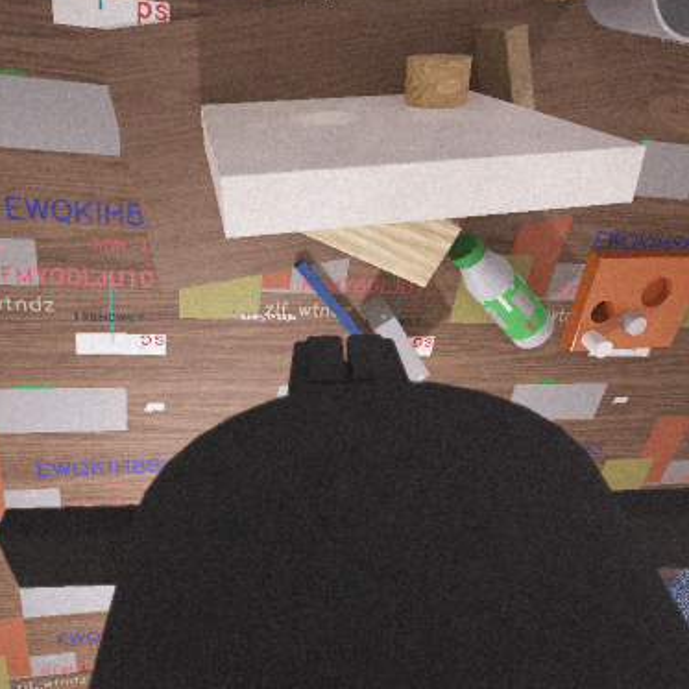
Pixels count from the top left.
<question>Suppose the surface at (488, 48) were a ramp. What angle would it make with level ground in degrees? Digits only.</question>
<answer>90</answer>
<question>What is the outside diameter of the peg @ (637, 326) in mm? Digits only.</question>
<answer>20</answer>
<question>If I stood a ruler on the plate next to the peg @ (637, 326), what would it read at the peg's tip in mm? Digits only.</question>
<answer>16</answer>
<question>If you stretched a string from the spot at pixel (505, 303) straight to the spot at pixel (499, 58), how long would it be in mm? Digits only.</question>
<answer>209</answer>
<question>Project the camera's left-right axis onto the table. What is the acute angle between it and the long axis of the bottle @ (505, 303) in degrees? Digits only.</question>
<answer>49</answer>
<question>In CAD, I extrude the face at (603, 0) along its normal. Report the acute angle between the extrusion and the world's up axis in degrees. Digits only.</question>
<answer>86</answer>
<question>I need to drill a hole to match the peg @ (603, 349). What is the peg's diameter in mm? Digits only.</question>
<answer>19</answer>
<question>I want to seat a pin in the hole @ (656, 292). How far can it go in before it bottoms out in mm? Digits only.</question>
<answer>12</answer>
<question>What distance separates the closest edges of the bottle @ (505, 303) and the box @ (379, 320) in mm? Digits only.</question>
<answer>69</answer>
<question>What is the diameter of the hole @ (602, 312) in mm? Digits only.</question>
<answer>26</answer>
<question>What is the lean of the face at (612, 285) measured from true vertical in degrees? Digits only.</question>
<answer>90</answer>
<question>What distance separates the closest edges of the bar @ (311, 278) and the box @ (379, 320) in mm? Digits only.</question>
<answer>7</answer>
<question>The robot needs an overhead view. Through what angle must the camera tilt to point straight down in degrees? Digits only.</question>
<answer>34</answer>
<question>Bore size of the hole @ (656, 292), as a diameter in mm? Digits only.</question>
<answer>34</answer>
